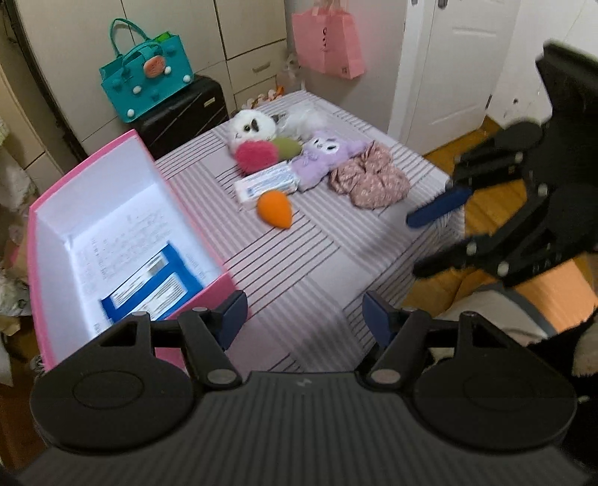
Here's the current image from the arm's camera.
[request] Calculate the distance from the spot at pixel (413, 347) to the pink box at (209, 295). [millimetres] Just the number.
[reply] 160
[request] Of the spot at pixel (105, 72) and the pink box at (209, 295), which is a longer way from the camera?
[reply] spot at pixel (105, 72)
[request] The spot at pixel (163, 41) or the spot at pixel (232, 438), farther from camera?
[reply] spot at pixel (163, 41)
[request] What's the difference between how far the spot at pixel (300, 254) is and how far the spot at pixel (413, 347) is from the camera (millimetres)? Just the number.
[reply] 256
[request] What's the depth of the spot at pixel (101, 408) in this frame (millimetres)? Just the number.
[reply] 37
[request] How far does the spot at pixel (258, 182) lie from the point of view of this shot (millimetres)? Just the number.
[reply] 367
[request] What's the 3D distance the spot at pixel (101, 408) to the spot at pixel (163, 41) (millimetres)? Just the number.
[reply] 988
